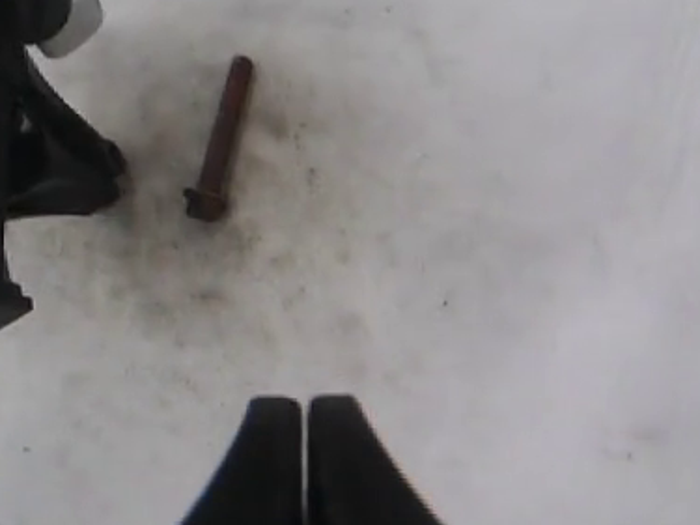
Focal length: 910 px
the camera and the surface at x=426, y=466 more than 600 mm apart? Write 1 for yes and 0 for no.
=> 0
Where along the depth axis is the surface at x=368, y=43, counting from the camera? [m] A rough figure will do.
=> around 0.40 m
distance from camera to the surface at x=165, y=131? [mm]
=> around 418 mm
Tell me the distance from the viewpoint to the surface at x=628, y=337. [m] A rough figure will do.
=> around 0.34 m
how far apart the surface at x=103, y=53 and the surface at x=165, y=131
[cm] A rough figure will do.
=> around 6 cm
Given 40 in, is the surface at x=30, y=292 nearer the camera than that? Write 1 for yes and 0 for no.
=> 1
